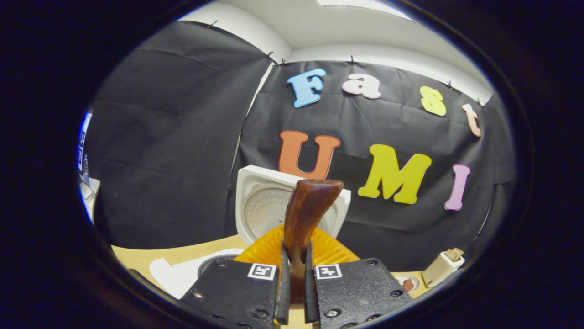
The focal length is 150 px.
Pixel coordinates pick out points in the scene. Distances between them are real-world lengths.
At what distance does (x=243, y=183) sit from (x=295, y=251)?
0.248 metres

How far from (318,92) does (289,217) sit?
36.89 inches

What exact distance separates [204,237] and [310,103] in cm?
123.6

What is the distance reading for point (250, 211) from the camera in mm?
314

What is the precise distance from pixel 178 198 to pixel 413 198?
4.649 feet

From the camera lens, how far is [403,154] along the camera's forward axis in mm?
605

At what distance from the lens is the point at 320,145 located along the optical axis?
2.480ft

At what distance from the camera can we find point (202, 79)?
654 mm

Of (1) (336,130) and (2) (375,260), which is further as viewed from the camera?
(1) (336,130)

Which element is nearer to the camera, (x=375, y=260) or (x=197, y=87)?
(x=375, y=260)

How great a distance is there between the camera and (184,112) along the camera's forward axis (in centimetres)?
64.9

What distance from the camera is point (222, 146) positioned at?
31.42 inches

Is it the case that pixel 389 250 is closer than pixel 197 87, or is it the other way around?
pixel 389 250

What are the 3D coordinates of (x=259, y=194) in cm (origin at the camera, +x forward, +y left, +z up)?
(30.1, 7.4, -6.7)

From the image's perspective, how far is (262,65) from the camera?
2.906 ft

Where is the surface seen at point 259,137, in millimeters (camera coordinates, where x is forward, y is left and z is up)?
(845, 209, 204)

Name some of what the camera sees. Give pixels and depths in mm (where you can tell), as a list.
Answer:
- white toaster (442, 268)
- brown wooden spoon (310, 203): 84 mm
- lid (260, 205)

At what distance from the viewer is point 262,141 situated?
84.0 centimetres
